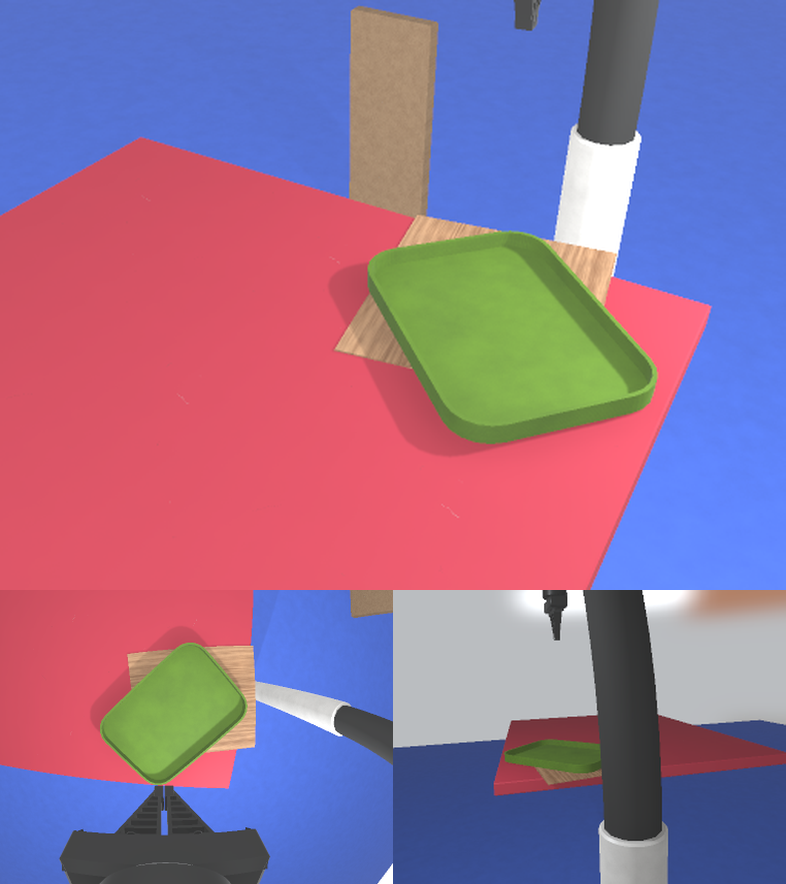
- which farther the tray near (174,715) vs the spot at pixel (304,669): spot at pixel (304,669)
- estimated depth of the spot at pixel (245,797) (m): 1.57
- Euclidean the tray near (174,715)–the spot at pixel (304,669) (m): 1.24
- distance from the spot at pixel (204,607) to the spot at pixel (334,755) (m): 1.67
- real distance the spot at pixel (245,797) to the spot at pixel (152,722) (m): 1.29
- measured depth of the spot at pixel (334,755) (m): 1.60
